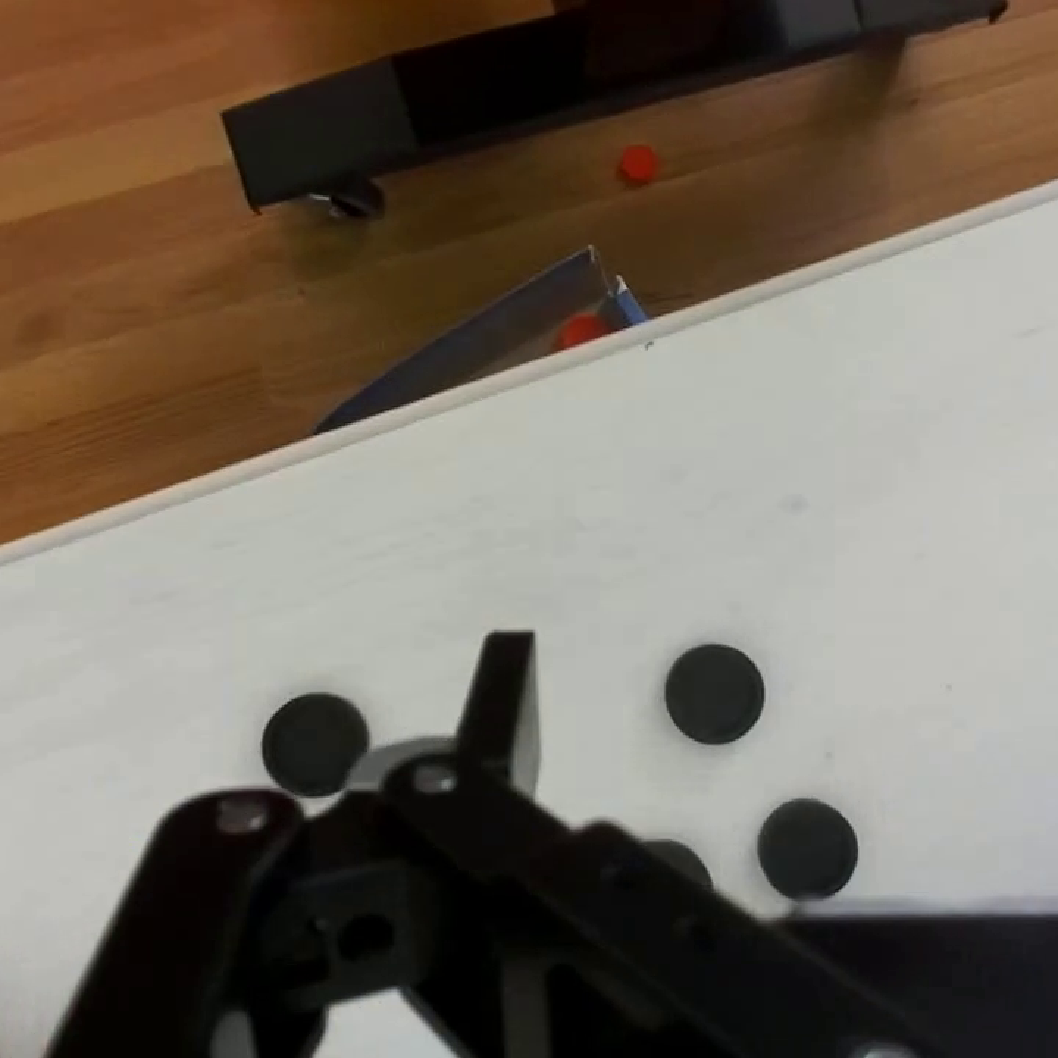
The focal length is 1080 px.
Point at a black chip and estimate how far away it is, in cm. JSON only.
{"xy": [808, 839], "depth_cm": 34.5}
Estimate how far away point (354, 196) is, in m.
0.882
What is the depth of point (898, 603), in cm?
35.0
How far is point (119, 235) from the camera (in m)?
0.933
